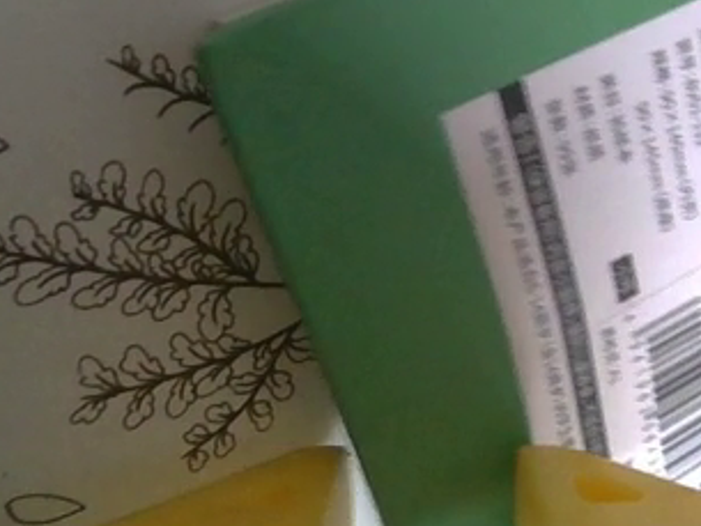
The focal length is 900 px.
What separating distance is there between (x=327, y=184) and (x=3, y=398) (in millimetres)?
36

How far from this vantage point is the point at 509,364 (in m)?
0.090

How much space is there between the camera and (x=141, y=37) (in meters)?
0.076

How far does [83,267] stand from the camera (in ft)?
0.272

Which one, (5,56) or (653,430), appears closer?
(5,56)

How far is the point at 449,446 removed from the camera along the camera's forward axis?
92 millimetres

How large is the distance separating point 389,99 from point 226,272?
2.5cm

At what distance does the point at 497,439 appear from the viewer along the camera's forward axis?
9.4cm

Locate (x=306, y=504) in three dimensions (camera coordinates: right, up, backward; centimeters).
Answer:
(-0.4, -2.1, -8.2)

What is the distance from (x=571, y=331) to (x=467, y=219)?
1.8cm

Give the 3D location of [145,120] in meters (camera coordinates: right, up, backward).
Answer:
(-0.018, 0.013, -0.079)

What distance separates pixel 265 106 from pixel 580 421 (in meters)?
0.049

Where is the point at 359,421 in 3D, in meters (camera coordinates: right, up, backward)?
(0.001, -0.015, -0.088)

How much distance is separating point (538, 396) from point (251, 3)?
4.8 cm

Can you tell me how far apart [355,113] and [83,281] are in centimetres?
2.9

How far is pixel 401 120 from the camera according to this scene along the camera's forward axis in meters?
0.077

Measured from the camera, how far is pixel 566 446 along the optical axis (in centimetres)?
9.6

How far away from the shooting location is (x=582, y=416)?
0.096 metres

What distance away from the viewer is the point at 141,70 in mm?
78
